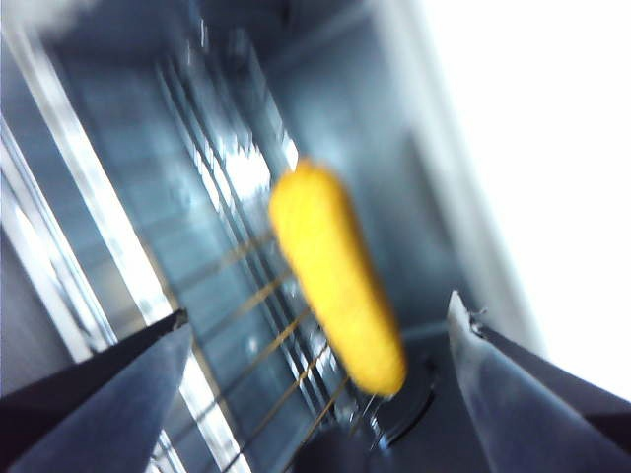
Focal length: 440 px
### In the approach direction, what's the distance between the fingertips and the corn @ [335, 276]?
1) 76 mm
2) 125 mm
1)

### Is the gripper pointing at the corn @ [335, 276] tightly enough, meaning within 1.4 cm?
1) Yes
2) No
2)

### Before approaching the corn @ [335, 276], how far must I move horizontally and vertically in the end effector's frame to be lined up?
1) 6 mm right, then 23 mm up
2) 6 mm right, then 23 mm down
2)

